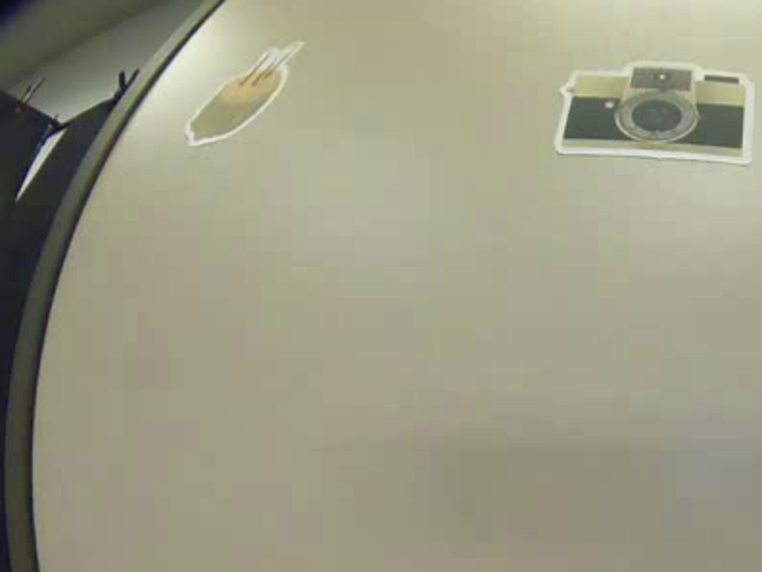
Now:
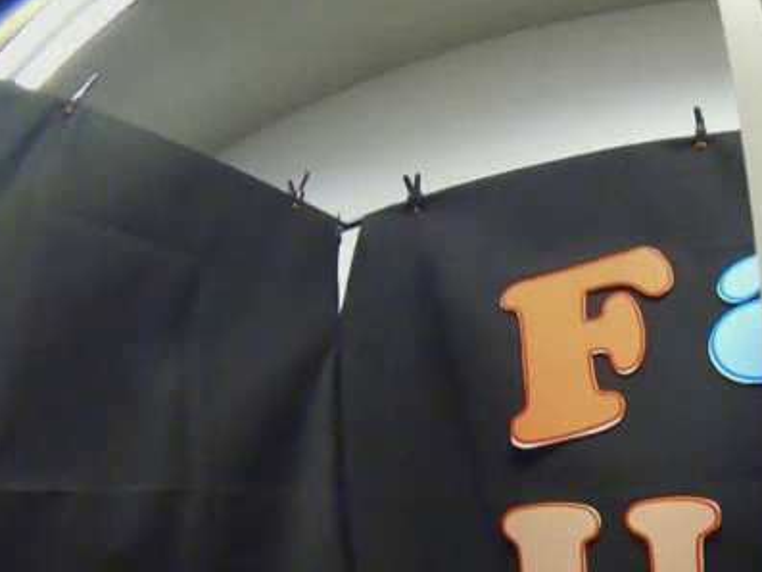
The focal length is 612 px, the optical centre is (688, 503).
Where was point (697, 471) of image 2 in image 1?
hidden
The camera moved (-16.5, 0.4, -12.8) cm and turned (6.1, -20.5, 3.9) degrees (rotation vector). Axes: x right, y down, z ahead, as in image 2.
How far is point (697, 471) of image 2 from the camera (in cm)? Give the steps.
Same point in image 1: hidden, so can't triangulate
Depth ≈ 68.1 cm
